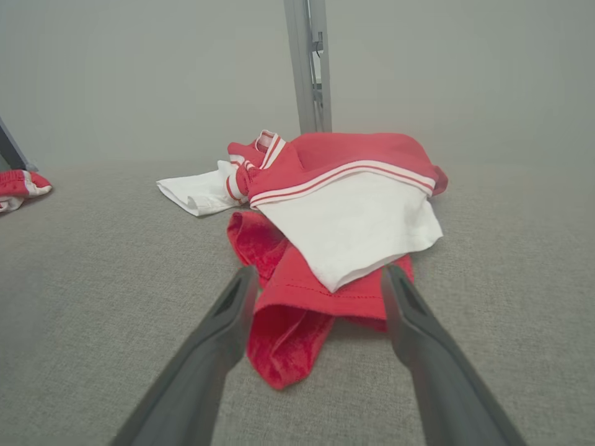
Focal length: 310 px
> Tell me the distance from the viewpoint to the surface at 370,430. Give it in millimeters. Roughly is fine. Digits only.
127
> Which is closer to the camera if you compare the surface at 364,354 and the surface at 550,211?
surface at 364,354
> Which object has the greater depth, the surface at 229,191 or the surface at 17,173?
surface at 17,173
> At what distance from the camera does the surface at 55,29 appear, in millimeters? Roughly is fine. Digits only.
749
